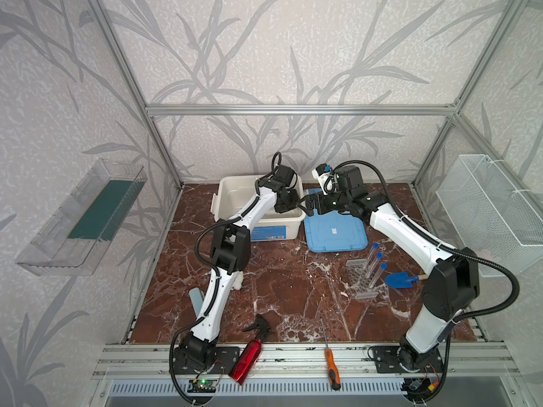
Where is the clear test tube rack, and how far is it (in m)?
(358, 282), 0.916 m
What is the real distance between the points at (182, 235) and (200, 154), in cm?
37.8
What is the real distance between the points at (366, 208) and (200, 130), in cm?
78.8
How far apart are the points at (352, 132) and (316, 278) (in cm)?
63.0
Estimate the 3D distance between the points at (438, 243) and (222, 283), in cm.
50.9
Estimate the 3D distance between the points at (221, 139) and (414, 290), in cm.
97.3
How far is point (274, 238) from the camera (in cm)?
100.3
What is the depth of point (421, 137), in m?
1.10
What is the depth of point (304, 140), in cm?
110.4
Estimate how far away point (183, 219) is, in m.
1.10
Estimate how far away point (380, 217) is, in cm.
58.2
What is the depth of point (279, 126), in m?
1.05
